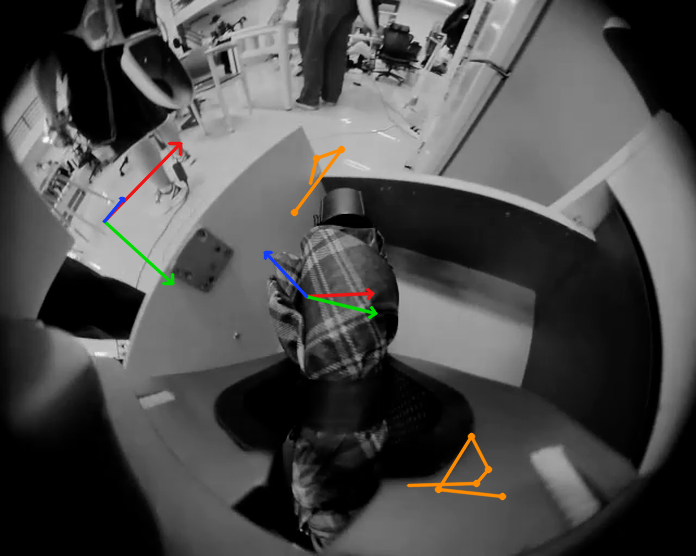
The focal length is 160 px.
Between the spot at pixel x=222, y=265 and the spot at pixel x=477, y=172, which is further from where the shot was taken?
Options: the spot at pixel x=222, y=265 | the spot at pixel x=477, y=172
the spot at pixel x=477, y=172

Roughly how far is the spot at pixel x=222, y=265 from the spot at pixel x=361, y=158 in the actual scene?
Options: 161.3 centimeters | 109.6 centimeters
109.6 centimeters

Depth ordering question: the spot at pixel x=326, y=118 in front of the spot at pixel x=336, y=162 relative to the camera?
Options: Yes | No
No

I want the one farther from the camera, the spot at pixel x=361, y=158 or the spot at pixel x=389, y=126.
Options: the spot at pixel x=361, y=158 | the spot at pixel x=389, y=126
the spot at pixel x=389, y=126

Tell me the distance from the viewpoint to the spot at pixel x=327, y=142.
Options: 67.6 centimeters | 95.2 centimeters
95.2 centimeters

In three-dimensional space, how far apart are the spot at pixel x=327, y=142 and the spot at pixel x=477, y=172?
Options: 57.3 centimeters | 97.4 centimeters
97.4 centimeters

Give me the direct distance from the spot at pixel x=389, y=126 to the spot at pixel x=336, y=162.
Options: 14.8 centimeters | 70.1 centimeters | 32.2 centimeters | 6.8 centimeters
70.1 centimeters

